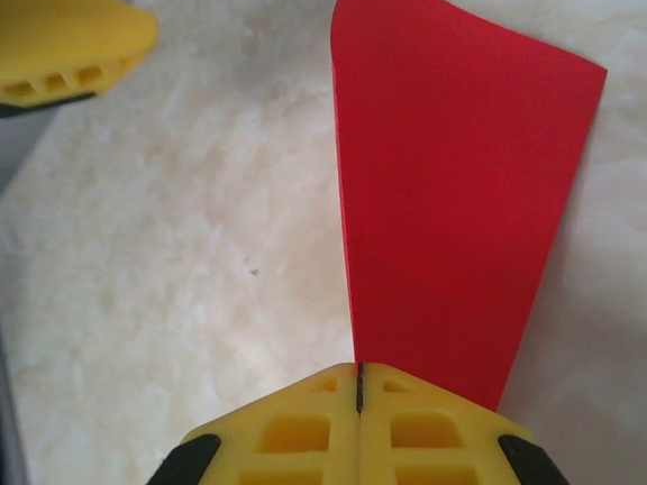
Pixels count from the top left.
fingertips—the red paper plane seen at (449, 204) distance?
approx 7.3 cm

